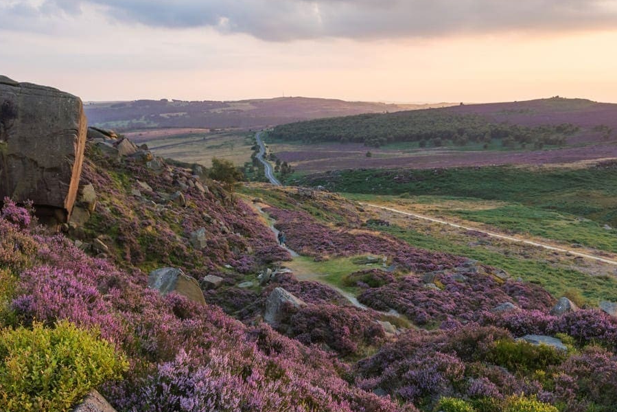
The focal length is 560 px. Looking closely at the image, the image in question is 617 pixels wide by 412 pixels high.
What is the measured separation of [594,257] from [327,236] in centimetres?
2422

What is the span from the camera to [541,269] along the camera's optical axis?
40557mm

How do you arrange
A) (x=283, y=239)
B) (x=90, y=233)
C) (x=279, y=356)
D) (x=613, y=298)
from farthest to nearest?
(x=283, y=239) → (x=613, y=298) → (x=90, y=233) → (x=279, y=356)

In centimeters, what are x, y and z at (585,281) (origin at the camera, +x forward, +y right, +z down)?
(3779, 1858, 529)

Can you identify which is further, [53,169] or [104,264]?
[53,169]

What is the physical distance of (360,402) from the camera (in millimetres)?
8701

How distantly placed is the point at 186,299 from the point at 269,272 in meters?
15.0

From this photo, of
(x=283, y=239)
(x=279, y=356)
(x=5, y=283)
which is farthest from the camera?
(x=283, y=239)

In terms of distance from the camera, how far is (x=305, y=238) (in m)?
40.7

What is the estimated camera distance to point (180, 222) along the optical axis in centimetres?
3082

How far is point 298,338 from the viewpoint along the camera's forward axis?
15986 millimetres

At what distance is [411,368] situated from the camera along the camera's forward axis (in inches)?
474

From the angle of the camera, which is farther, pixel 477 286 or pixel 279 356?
pixel 477 286

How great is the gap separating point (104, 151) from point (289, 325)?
2423 cm

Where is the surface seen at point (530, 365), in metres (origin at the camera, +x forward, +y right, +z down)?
(12.32, 4.96, 3.64)

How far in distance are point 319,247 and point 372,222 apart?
2223 cm

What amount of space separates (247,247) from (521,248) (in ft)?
93.9

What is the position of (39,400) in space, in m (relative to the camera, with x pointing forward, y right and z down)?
(4.66, -2.38, 1.72)

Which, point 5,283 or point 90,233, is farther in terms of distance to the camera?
point 90,233

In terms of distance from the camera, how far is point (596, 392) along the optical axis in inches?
421

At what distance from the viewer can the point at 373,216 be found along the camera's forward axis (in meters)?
63.8

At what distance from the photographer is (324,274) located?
96.7 ft

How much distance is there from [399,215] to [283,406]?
65062 millimetres
